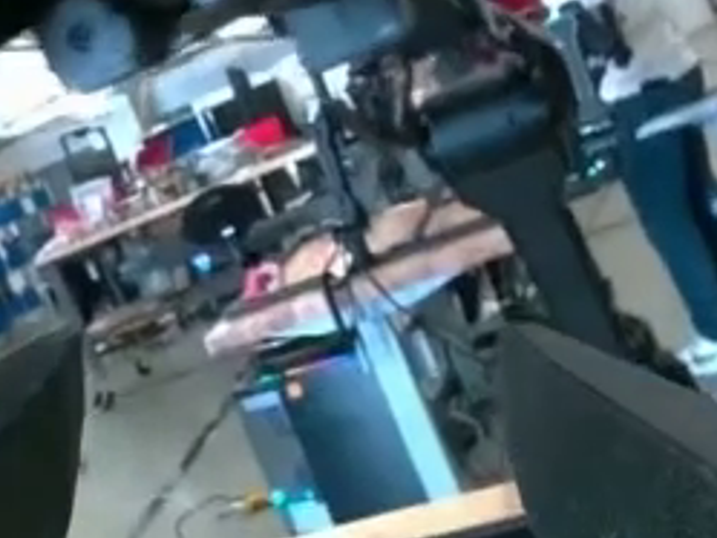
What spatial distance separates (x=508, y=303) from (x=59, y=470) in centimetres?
338.6

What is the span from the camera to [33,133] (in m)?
5.021

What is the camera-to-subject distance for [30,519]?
7.9cm

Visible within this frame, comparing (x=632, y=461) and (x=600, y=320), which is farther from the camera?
(x=600, y=320)

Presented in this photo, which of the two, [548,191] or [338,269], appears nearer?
[548,191]

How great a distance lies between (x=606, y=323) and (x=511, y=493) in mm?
286

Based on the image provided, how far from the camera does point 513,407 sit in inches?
4.38

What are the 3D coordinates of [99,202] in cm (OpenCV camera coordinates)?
(-145.9, -37.0, 509.1)

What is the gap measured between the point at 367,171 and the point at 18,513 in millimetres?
2604

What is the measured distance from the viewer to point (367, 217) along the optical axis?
8.498ft

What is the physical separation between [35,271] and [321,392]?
120.10 inches

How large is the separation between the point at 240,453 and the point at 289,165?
60.16 inches

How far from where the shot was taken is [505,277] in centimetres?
348.5

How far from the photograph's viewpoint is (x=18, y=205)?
5017 millimetres

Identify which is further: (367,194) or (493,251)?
(367,194)

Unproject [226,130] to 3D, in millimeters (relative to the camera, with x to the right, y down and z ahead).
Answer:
(-731, -757, 5033)

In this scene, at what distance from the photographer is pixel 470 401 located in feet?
9.523

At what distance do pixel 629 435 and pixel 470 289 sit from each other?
10.141 ft

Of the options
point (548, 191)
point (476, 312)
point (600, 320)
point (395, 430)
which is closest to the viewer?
point (548, 191)

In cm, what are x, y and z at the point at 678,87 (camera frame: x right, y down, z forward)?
(85.4, -49.8, 266.6)

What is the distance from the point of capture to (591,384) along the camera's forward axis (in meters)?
0.092

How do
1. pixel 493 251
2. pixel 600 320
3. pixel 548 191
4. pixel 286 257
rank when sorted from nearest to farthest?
pixel 548 191, pixel 600 320, pixel 493 251, pixel 286 257

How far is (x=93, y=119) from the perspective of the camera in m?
5.053
